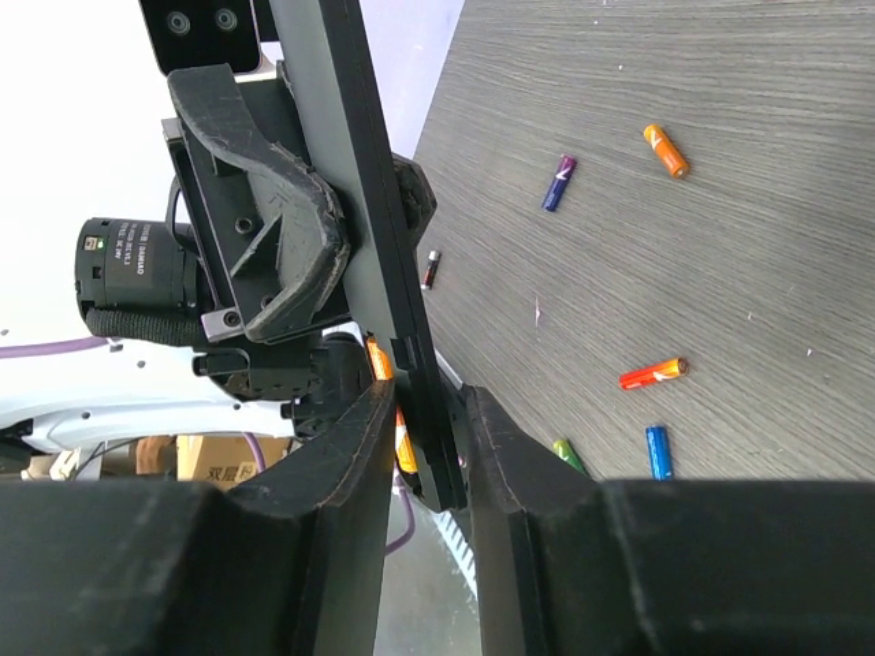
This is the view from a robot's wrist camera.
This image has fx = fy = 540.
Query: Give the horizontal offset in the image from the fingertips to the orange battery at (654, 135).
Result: right: 136 mm
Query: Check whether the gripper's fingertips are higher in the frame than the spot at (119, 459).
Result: yes
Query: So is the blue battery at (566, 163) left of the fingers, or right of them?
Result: right
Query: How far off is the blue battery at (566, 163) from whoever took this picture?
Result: approximately 403 mm
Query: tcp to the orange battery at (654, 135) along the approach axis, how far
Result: approximately 224 mm
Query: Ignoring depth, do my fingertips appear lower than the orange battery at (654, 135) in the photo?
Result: yes
